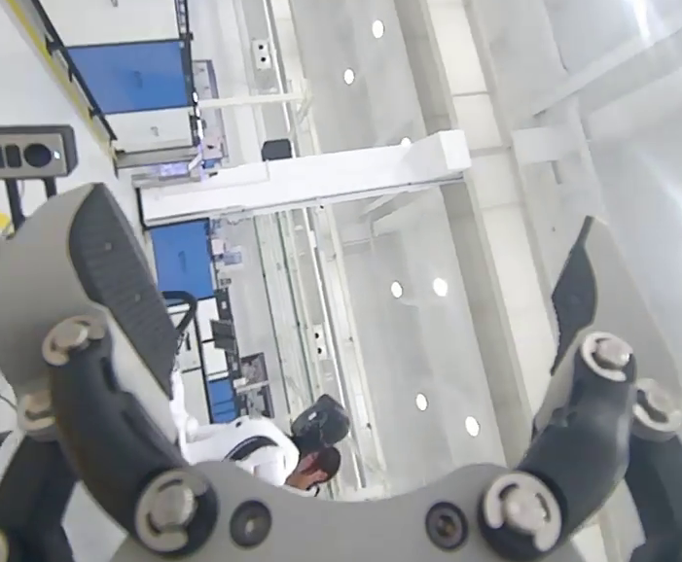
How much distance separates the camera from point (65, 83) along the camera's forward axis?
3.60 m

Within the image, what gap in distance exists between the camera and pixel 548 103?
4.48 metres

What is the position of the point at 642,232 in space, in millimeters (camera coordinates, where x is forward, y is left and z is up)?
(4134, -2743, 418)

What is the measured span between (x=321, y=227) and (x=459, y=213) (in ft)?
7.97

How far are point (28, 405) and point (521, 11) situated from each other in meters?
5.49

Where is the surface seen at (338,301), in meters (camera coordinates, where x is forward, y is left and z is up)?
(7.290, 0.032, -0.312)

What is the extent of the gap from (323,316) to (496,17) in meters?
4.75

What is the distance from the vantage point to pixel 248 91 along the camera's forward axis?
20.888ft

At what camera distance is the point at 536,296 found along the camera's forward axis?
530.3cm

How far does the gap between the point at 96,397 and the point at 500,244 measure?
546.6 cm

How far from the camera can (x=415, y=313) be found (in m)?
6.78

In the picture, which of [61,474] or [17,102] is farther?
[17,102]

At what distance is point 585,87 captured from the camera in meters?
4.12

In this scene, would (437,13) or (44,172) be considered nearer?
(44,172)

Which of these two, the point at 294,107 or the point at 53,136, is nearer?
the point at 53,136

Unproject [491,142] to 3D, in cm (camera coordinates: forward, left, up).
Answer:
(514.8, -174.0, 157.5)

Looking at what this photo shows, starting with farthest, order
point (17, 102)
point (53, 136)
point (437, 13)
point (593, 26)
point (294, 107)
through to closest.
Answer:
point (294, 107) > point (437, 13) > point (593, 26) > point (17, 102) > point (53, 136)

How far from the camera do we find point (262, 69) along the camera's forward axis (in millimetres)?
6429

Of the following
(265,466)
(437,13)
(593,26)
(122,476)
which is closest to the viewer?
(122,476)

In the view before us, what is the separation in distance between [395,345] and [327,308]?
1146 millimetres

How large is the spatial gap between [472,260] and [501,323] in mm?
812

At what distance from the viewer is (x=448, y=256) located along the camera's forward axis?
594.1 centimetres

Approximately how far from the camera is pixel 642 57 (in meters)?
3.64
